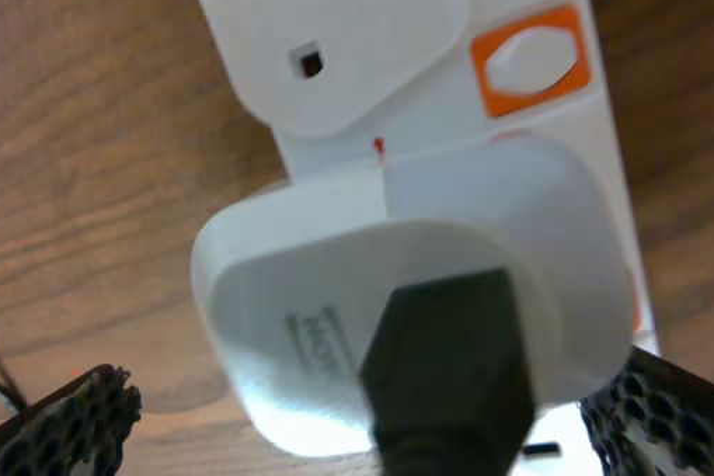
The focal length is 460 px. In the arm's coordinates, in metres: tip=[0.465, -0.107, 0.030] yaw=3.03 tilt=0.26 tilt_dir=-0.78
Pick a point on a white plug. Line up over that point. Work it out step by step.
White plug: at (299, 320)
Spot straight below the gripper: (335, 388)
Offset right in the image ≈ -0.002 m
Offset up in the image ≈ 0.025 m
Image right, in the arm's axes = (cos(yaw), sin(yaw)) = (cos(3.03), sin(3.03)) = (-0.994, 0.111)
Image up, in the arm's axes = (-sin(yaw), cos(yaw)) = (-0.111, -0.994)
Move = offset right × image right + offset up × image up = -0.002 × (-0.994, 0.111) + 0.025 × (-0.111, -0.994) = (-0.001, -0.025) m
New position = tip + move = (0.465, -0.107) + (-0.001, -0.025) = (0.464, -0.132) m
Length of the move = √((-0.001)² + (-0.025)²) = 0.025 m
Already lined up (within 0.02 m)? 0.025 ≥ 0.02, so no
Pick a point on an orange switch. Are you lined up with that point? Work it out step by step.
Orange switch: at (530, 62)
Spot straight below the gripper: (335, 388)
Offset right in the image ≈ 0.033 m
Offset up in the image ≈ 0.065 m
Image right, in the arm's axes = (cos(yaw), sin(yaw)) = (cos(3.03), sin(3.03)) = (-0.994, 0.111)
Image up, in the arm's axes = (-sin(yaw), cos(yaw)) = (-0.111, -0.994)
Move = offset right × image right + offset up × image up = 0.033 × (-0.994, 0.111) + 0.065 × (-0.111, -0.994) = (-0.040, -0.061) m
New position = tip + move = (0.465, -0.107) + (-0.040, -0.061) = (0.425, -0.168) m
Length of the move = √((-0.040)² + (-0.061)²) = 0.073 m
Lined up (within 0.02 m)? 0.073 ≥ 0.02, so no
